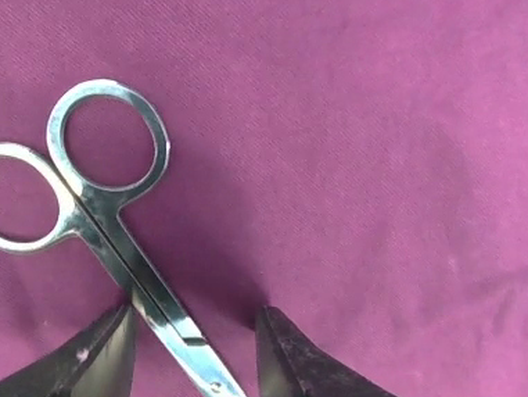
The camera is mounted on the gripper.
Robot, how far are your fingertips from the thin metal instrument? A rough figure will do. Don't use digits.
Forty-two millimetres
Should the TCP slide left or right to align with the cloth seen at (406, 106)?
Right
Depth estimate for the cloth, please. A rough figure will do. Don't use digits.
One hundred twenty-two millimetres
